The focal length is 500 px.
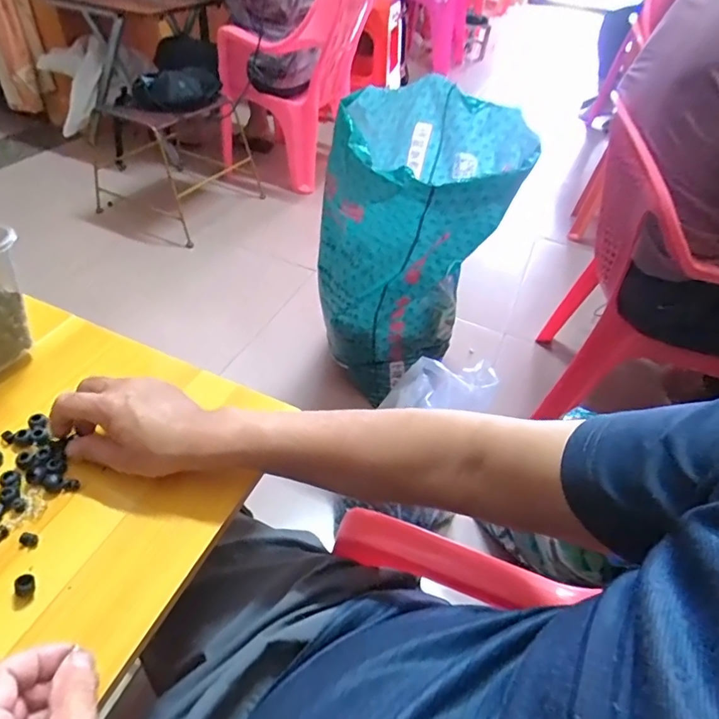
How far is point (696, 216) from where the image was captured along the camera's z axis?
81.5cm

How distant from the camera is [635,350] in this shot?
997mm

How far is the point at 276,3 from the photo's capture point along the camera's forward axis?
153.8 cm

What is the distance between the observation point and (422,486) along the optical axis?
38.7cm

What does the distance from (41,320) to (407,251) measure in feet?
1.84

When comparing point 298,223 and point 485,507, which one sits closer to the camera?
point 485,507

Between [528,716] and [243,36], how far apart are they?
1.83m

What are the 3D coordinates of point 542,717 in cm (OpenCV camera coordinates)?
(7.6, 14.8, 20.8)

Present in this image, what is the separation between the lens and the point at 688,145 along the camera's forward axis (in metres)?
0.77

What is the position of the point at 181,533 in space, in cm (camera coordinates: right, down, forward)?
(-14.6, 14.3, 41.3)

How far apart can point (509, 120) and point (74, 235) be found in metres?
1.33

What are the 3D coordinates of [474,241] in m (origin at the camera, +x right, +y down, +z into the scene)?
(0.203, -0.209, 0.892)

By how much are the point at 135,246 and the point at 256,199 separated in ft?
1.55

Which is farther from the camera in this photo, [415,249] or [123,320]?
[123,320]

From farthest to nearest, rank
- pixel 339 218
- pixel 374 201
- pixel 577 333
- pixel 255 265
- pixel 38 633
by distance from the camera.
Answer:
pixel 255 265
pixel 577 333
pixel 339 218
pixel 374 201
pixel 38 633

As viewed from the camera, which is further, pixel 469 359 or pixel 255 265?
pixel 255 265

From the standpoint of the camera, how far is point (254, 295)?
1622mm

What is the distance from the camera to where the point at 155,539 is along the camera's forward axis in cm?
40.9

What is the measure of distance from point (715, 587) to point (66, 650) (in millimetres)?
354

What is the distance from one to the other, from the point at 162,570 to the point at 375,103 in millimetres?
786

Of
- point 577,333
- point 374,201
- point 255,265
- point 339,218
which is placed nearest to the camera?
point 374,201

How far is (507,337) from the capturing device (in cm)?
134.9

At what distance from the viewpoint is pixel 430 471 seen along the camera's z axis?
0.38 meters
